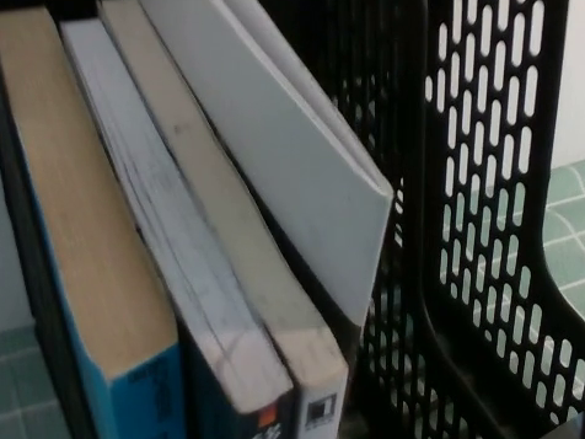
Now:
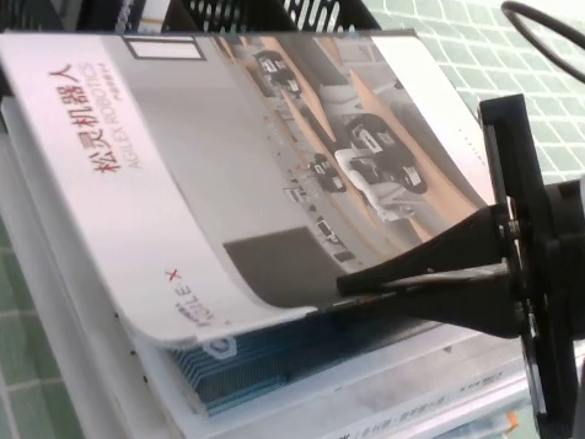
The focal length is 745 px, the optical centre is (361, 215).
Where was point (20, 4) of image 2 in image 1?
out of view
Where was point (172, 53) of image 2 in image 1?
out of view
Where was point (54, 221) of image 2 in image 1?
out of view
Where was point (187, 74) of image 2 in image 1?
out of view
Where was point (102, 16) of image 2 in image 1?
out of view
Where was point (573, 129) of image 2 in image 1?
out of view
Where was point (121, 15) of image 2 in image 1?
out of view
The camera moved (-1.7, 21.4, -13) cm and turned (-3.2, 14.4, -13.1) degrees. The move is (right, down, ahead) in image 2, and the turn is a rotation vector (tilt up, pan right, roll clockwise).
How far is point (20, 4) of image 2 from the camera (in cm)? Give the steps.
In image 1: out of view, so can't triangulate
Estimated depth ≈ 43.1 cm
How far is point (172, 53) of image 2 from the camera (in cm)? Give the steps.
In image 1: out of view, so can't triangulate
Estimated depth ≈ 40.5 cm
